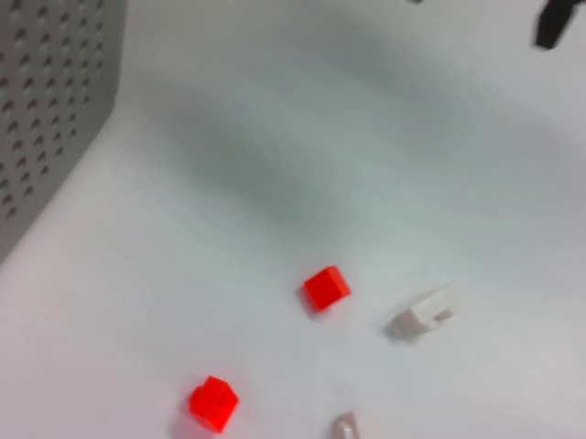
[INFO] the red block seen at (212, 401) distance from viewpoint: 21 centimeters
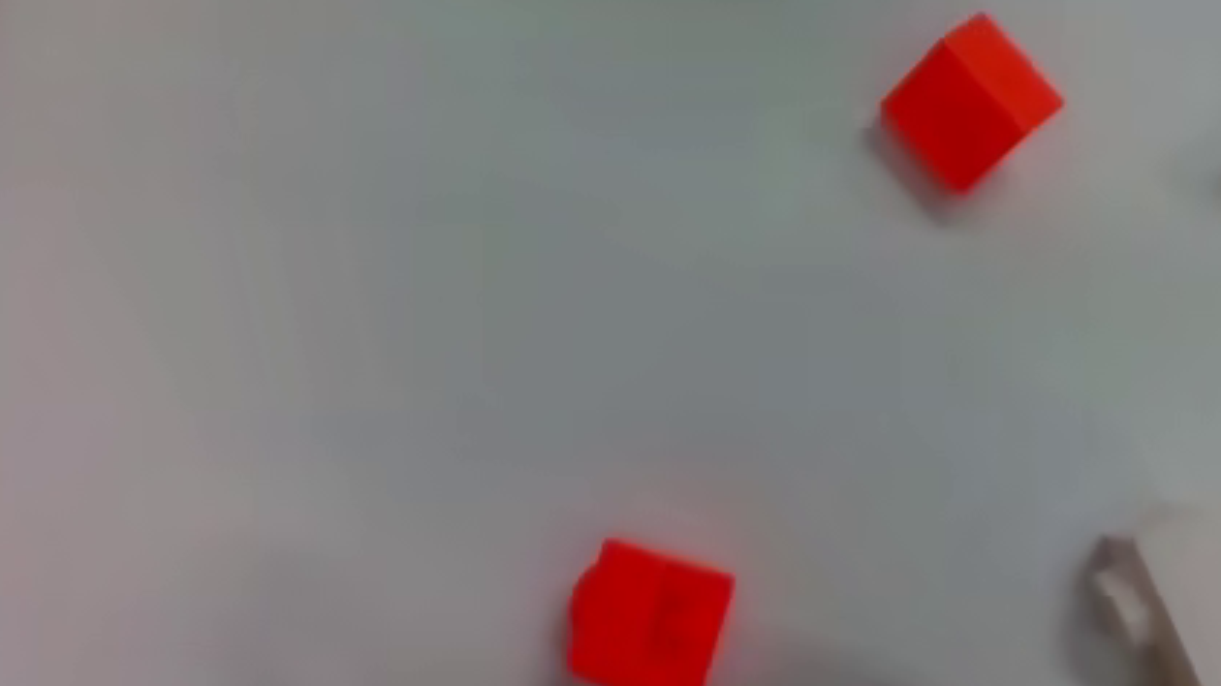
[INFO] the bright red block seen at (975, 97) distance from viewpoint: 21 centimeters
